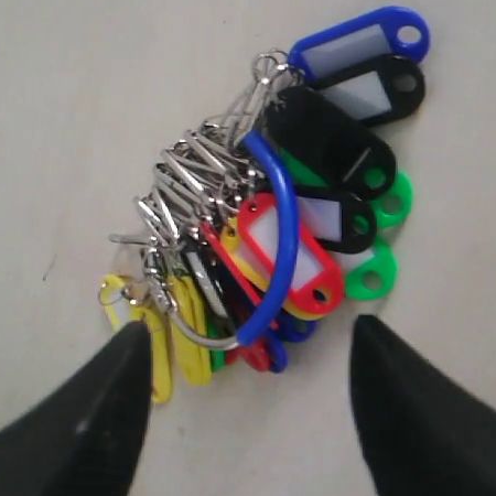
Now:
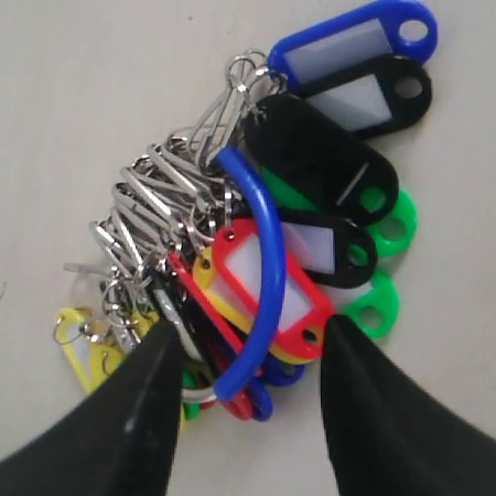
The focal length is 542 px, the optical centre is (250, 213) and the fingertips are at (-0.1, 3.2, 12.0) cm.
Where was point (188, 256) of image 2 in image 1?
[217, 227]
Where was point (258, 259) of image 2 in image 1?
[276, 228]
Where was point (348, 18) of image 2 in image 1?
[355, 23]
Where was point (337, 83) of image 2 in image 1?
[346, 78]
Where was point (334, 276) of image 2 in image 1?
[340, 243]
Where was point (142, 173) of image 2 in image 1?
[179, 155]
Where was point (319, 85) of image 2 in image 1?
[330, 79]
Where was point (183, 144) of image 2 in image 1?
[215, 130]
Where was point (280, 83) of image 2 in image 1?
[298, 77]
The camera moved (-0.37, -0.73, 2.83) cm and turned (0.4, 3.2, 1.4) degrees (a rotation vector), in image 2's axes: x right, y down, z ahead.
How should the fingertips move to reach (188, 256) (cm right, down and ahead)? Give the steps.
Same point in image 1: (217, 227)
Lens distortion: small
With the camera's turn undone = (217, 227) rotated by (-0.4, -3.2, -1.4) degrees = (187, 232)
Shift in y = 232 - 256 = -24 px
Pixels from centre = 232 - 213 = 19 px
Depth = (focal length * move down - pixels from centre * move ahead) / shift = (542 * (-0.73) - 19 * 2.83) / (-24) = (-395.66 - 53.77) / (-24) = -449.43 / (-24) = 18.7 cm
Right of the camera = (x - centre x) * depth / focal length = (188 - 250) * 18.7 / 542 = -2.1 cm
Down from the camera = (y - centre y) * depth / focal length = (256 - 213) * 18.7 / 542 = 1.5 cm
From the fingertips = (right, down, depth) - fingertips = (-2.1, 1.5, 18.7) - (-0.1, 3.2, 12.0) = (-2.0, -1.7, 6.7) cm
Between the fingers? no
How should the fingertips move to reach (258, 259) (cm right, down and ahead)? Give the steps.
Same point in image 1: (276, 228)
Lens distortion: small
With the camera's turn undone = (276, 228) rotated by (-0.4, -3.2, -1.4) degrees = (246, 231)
Shift in y = 231 - 259 = -28 px
Pixels from centre = 231 - 213 = 18 px
Depth = (focal length * move down - pixels from centre * move ahead) / shift = (542 * (-0.73) - 18 * 2.83) / (-28) = (-395.66 - 50.94) / (-28) = -446.6 / (-28) = 16.0 cm
Right of the camera = (x - centre x) * depth / focal length = (258 - 250) * 16.0 / 542 = 0.2 cm
Down from the camera = (y - centre y) * depth / focal length = (259 - 213) * 16.0 / 542 = 1.4 cm
From the fingertips = (right, down, depth) - fingertips = (0.2, 1.4, 16.0) - (-0.1, 3.2, 12.0) = (0.3, -1.8, 4.0) cm
Between the fingers? no
